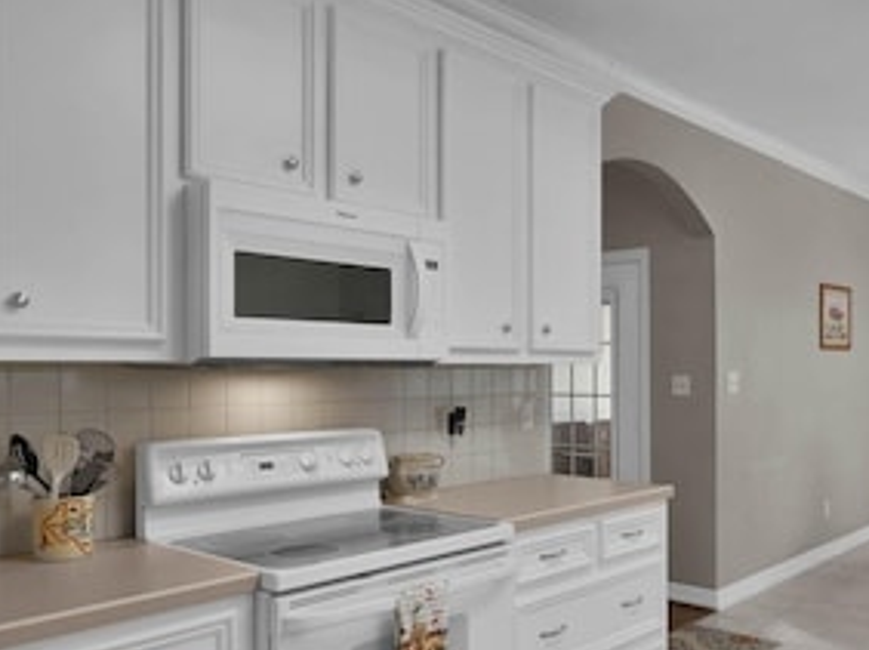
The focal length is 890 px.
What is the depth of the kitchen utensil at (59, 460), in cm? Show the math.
Edge pixels: (59, 432), (59, 495)
Physical size ≈ 15.1 cm
Apparent size = 495 - 432 = 63 px
Distance = focal length · physical size / apparent size = 890 · 15.1 / 63 = 213.3 cm
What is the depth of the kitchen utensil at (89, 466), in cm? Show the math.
Edge pixels: (96, 428), (83, 496)
Physical size ≈ 16.8 cm
Apparent size = √((96 - 83)² + (496 - 428)²) = 69 px
Distance = focal length · physical size / apparent size = 890 · 16.8 / 69 = 216.7 cm
